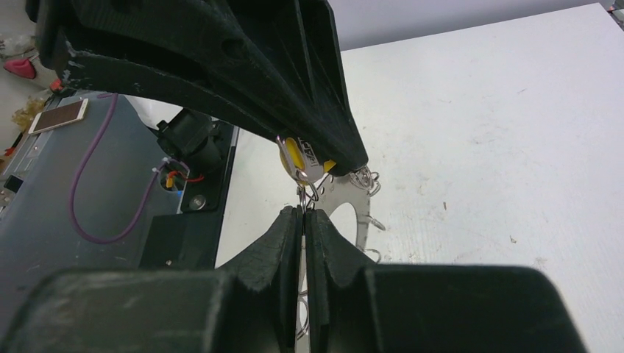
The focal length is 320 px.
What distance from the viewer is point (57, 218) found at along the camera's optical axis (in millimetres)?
618

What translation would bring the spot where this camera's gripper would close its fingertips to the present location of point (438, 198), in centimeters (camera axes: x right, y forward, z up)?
(19.0, 31.2, -1.5)

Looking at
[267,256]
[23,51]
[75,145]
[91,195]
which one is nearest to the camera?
[267,256]

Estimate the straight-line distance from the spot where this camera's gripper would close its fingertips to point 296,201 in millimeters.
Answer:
367

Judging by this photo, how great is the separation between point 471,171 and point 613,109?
0.233m

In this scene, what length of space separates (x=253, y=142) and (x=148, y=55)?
501 millimetres

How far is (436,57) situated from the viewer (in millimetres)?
615

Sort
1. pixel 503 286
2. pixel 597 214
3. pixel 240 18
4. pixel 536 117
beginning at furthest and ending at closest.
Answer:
pixel 536 117 → pixel 597 214 → pixel 240 18 → pixel 503 286

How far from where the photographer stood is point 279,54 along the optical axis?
13.5 cm

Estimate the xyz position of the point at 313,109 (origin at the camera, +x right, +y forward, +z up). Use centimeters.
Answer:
(0.1, 13.5, 2.8)

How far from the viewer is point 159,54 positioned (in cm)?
11.2

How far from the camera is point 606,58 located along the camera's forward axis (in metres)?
0.523

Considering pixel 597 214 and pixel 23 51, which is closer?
pixel 597 214

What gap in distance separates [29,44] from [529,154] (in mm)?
2664

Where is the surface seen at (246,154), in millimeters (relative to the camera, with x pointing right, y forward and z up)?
(-117, 595, 40)

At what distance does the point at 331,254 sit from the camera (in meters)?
0.088

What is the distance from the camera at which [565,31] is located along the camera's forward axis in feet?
1.884

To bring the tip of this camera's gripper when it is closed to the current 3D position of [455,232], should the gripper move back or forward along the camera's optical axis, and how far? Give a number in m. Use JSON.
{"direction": "forward", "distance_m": 0.282}

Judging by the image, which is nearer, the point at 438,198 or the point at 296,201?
the point at 438,198

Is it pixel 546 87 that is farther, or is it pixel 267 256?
pixel 546 87

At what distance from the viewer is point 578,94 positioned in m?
0.500

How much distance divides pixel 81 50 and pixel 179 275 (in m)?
0.098

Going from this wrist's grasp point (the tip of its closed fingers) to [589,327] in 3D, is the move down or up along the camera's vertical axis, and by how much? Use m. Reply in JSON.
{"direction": "down", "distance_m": 0.147}

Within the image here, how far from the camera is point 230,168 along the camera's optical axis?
0.585 metres

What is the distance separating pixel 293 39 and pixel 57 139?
34.09 inches

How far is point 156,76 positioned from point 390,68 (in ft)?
1.930

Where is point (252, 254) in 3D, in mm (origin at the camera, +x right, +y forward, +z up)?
(-16, 88, -22)
